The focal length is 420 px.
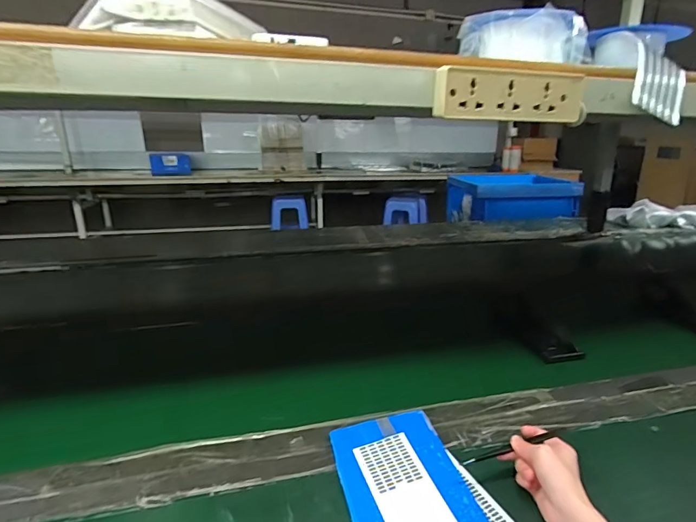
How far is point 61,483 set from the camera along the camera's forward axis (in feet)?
1.550

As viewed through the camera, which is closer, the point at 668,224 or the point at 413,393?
the point at 413,393

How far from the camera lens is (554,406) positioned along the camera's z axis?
1.840ft

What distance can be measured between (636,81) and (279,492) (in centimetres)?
64.4

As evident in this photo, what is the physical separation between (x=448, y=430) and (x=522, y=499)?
4.94 inches

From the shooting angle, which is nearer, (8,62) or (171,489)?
(8,62)

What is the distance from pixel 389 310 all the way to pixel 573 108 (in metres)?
0.644

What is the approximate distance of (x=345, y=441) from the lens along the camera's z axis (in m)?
0.510

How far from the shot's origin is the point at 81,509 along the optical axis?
17.34 inches

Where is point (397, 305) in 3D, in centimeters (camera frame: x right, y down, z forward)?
(12.4, 10.8, 100.7)

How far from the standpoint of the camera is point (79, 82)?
39.9 cm

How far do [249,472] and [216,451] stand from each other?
5.6 centimetres

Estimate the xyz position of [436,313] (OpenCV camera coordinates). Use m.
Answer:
(0.212, 0.123, 0.967)

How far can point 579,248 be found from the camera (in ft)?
4.354

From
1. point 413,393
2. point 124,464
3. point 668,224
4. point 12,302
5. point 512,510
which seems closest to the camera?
point 512,510

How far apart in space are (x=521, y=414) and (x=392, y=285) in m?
0.518

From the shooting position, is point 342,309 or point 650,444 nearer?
point 650,444

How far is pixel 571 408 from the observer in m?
0.562

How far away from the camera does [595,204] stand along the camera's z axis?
151.1 cm

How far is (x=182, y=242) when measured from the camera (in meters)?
1.503

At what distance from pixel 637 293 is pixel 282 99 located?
1.053 meters

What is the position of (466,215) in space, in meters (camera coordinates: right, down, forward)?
(0.665, -0.251, 2.273)

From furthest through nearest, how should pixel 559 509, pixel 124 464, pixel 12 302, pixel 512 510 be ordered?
1. pixel 12 302
2. pixel 124 464
3. pixel 512 510
4. pixel 559 509
